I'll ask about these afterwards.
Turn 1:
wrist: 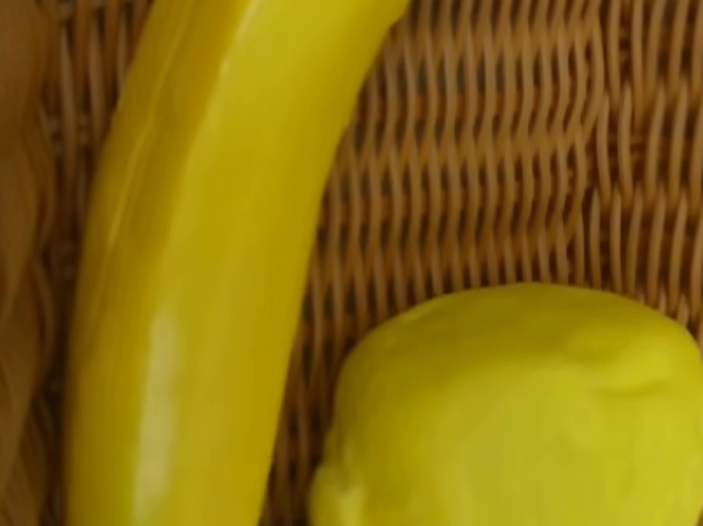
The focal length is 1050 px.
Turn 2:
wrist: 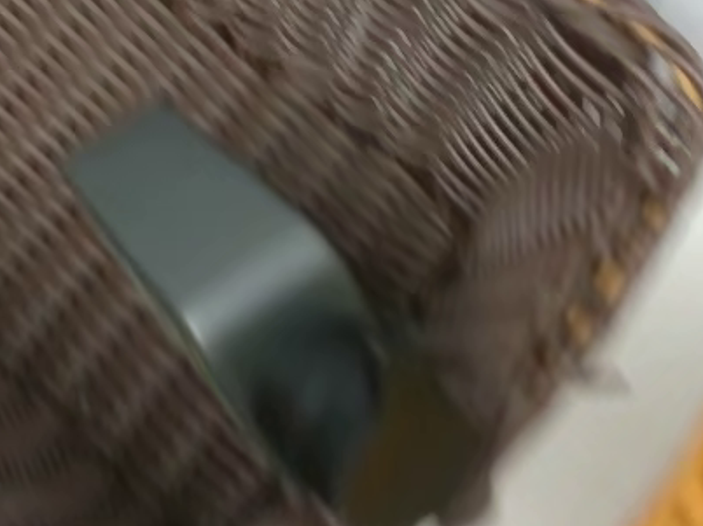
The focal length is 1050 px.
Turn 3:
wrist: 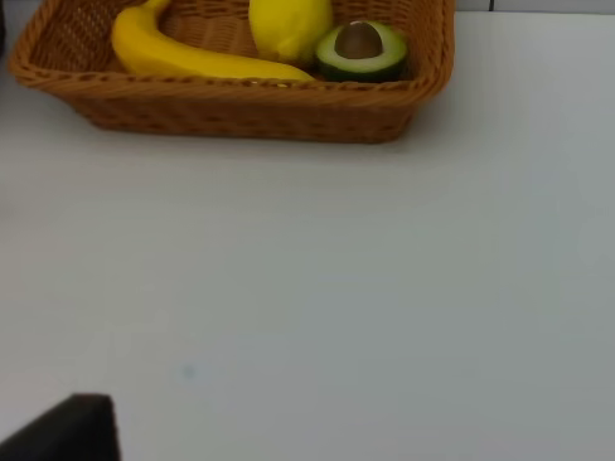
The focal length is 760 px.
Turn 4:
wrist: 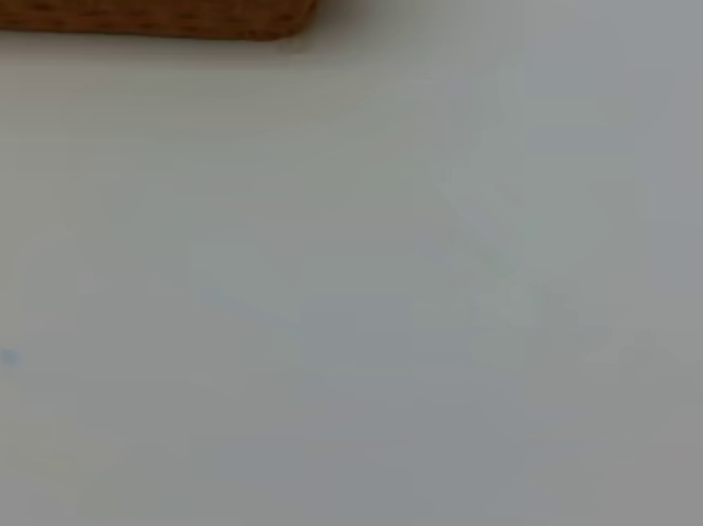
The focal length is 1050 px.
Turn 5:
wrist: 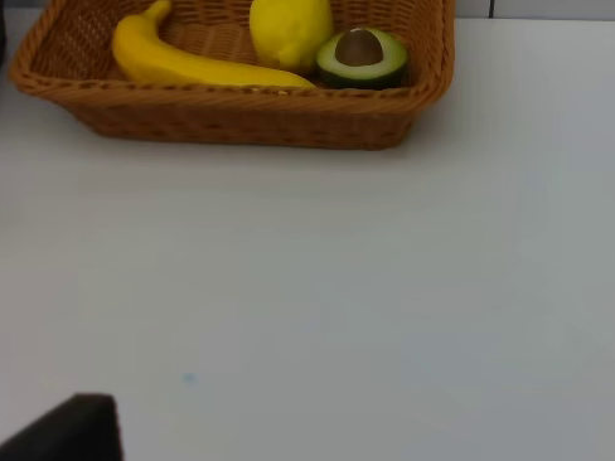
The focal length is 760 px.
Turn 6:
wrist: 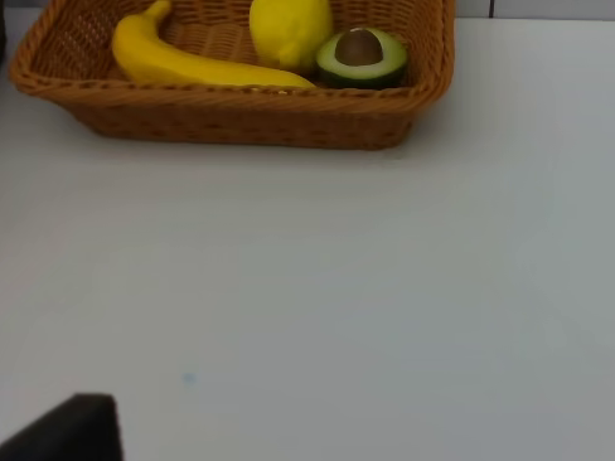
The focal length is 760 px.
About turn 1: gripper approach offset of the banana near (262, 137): 50 millimetres
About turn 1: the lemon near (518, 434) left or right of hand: right
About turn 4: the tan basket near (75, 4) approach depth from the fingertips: 414 millimetres
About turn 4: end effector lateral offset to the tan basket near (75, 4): left by 113 millimetres
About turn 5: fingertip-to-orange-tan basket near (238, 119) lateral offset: left by 111 millimetres
